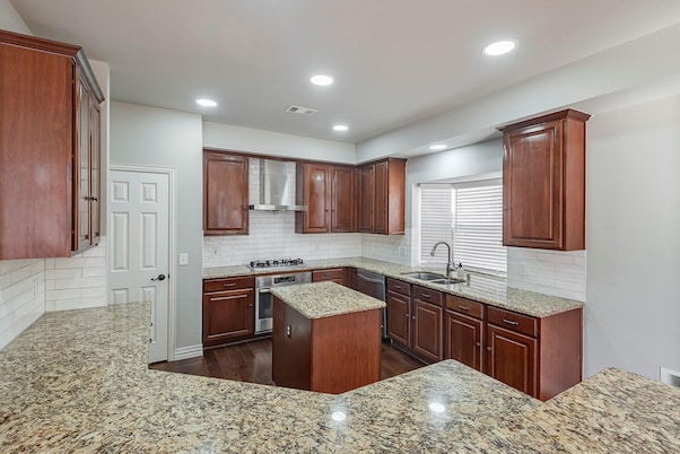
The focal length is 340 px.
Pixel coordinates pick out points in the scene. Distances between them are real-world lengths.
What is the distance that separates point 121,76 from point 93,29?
0.66 meters

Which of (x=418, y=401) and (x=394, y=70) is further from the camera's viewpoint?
(x=394, y=70)

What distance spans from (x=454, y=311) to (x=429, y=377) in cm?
199

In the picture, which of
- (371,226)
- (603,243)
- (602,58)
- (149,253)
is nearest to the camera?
(602,58)

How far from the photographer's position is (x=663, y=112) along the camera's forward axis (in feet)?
7.37

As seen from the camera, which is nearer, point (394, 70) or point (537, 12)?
point (537, 12)

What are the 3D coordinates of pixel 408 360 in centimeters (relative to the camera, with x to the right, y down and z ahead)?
(75, 147, 370)

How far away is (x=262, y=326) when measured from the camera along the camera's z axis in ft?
13.6

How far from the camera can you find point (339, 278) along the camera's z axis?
4.70 m

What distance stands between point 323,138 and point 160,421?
13.3 feet

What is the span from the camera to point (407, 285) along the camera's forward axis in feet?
12.4

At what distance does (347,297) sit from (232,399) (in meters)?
1.58

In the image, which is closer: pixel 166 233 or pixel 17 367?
pixel 17 367

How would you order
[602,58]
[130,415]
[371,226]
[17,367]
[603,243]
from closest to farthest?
[130,415] < [17,367] < [602,58] < [603,243] < [371,226]

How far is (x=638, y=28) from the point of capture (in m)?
1.87

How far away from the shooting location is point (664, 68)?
189 centimetres

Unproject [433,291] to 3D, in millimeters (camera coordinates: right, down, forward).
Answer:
(951, 662, 3431)

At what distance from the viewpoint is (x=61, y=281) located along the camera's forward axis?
2.31 meters

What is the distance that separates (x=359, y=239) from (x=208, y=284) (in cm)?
255

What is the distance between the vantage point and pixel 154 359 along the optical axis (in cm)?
355

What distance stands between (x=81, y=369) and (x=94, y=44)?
1948 mm

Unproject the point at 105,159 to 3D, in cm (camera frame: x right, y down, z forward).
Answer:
(-167, -48, 244)

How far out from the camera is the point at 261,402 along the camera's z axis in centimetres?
114
